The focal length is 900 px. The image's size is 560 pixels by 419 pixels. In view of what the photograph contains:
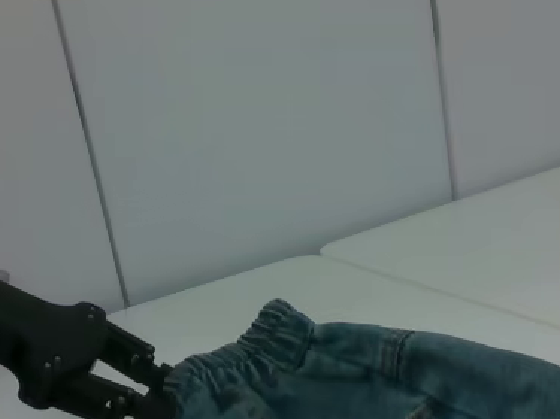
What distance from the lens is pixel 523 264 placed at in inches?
29.41

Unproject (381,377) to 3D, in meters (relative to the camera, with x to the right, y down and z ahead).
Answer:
(0.059, 0.097, 0.521)

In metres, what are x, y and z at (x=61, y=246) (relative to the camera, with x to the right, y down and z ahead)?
(-0.188, 0.032, 0.772)

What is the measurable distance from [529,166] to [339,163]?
0.803 ft

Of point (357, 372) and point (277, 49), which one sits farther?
point (277, 49)

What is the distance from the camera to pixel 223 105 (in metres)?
0.82

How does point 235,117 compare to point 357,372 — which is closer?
point 357,372

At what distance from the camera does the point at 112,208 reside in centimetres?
78.7

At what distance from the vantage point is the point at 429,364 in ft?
1.66

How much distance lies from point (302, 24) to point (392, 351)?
16.23 inches

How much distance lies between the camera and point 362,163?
35.53 inches

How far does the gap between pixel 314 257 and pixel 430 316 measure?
0.22 m

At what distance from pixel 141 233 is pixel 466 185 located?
36.6 cm

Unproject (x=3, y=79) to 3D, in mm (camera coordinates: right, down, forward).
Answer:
(-222, -105, 726)

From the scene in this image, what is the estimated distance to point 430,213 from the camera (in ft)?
3.11

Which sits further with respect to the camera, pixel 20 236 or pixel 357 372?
pixel 20 236

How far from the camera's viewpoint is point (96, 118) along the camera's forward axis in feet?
2.52

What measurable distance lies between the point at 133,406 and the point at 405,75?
1.766ft

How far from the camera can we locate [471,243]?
2.707 feet

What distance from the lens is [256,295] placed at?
0.79 m

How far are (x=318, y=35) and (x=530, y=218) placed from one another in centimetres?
26.5
